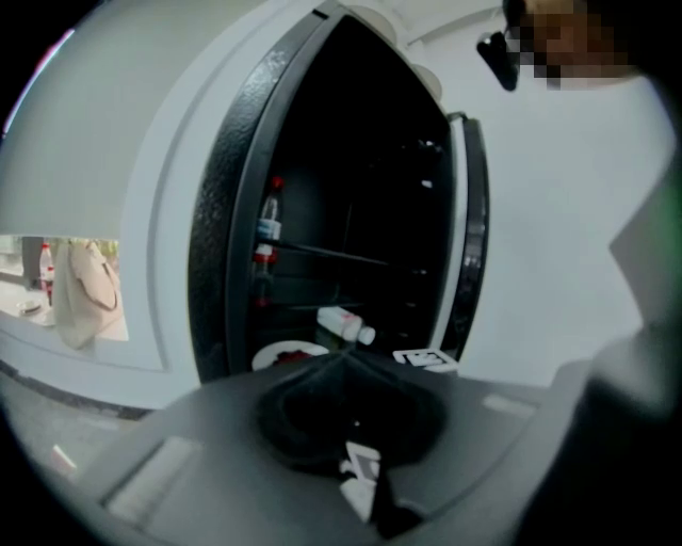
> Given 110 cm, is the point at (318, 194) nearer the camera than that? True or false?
true
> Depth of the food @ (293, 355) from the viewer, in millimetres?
about 283 mm
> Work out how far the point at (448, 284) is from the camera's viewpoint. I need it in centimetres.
about 28.0 cm
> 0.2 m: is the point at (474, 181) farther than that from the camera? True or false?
true
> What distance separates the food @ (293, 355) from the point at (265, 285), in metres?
about 0.158 m
